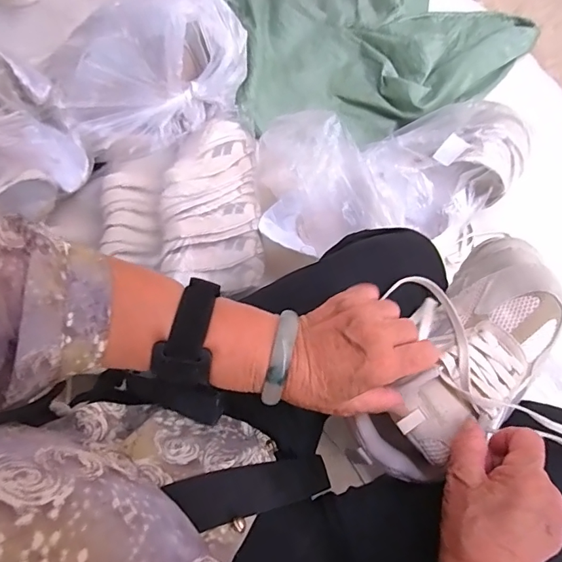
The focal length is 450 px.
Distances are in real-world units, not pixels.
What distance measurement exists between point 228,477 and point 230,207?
1.778ft

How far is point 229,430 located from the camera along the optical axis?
349 millimetres

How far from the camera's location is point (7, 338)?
0.254 m

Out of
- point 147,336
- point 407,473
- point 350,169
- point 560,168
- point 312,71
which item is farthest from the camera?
point 312,71

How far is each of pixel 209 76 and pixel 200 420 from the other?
2.119 feet

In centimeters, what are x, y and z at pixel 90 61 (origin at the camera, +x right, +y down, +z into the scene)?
(-29.4, -34.1, 74.4)

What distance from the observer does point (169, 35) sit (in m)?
0.710

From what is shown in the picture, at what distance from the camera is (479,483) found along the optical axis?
28.1 centimetres

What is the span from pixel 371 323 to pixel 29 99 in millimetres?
733

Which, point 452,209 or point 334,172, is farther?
point 452,209

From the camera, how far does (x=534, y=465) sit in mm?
274

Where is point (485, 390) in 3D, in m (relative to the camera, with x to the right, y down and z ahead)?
(0.160, 0.086, 0.340)

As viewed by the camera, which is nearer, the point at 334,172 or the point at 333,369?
the point at 333,369

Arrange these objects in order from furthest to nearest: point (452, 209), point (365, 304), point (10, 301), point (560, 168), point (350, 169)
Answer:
point (560, 168), point (452, 209), point (350, 169), point (365, 304), point (10, 301)

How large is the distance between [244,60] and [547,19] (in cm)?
68.9

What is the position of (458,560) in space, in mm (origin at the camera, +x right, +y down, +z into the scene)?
(108, 170, 261)

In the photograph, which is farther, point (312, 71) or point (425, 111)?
point (312, 71)

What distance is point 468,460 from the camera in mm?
294

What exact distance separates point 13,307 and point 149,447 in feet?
0.393

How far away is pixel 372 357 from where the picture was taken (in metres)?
0.288

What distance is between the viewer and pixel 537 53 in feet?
3.117

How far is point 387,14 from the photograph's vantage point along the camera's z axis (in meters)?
0.975

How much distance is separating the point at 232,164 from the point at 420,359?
587mm
